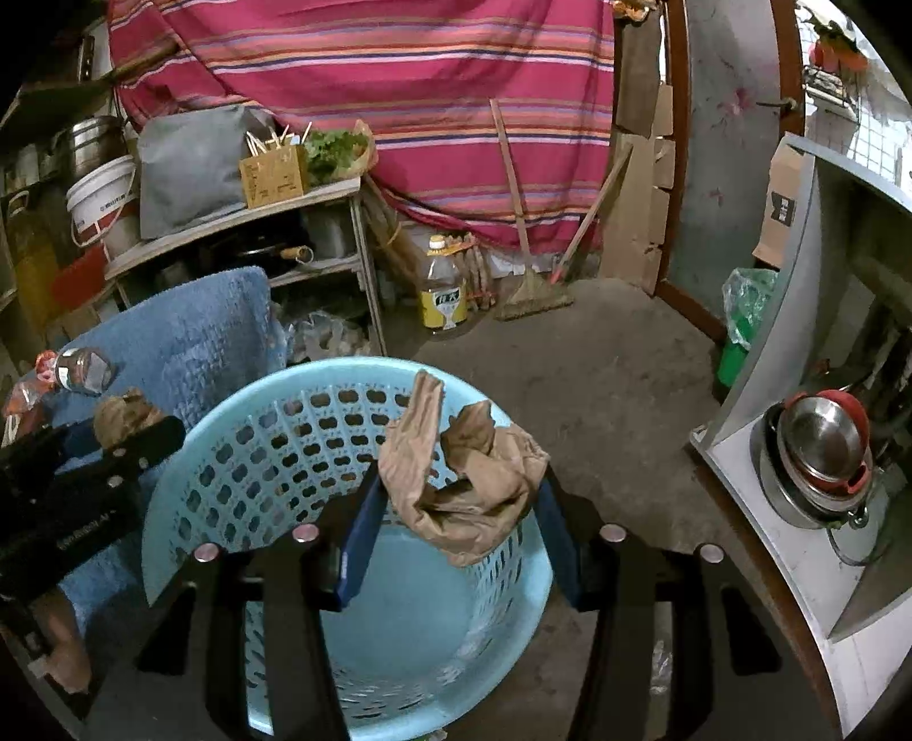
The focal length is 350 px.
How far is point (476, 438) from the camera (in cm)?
12.4
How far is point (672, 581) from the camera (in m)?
0.059
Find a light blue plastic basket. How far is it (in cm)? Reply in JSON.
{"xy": [428, 636], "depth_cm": 27.8}
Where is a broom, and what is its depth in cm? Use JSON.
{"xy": [536, 294], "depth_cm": 128.0}
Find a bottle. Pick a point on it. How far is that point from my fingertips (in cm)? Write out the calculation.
Where the fingertips would meet: at (460, 470), depth ≈ 12.9 cm
Bottle: at (444, 307), depth ≈ 109.3 cm
Ahead = object depth - fingertip depth = 109.3 - 12.9 = 96.4 cm
Right of the fingertips ≈ -4.1 cm
Down from the fingertips ≈ -24.6 cm
Distance = √(ahead² + right² + down²) = √(96.4² + (-4.1)² + (-24.6)²) = 99.6 cm
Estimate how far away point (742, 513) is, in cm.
59.1
